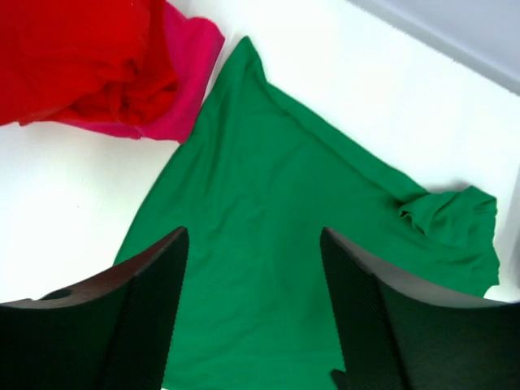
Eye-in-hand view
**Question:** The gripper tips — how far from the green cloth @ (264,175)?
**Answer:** My estimate: 302 mm.

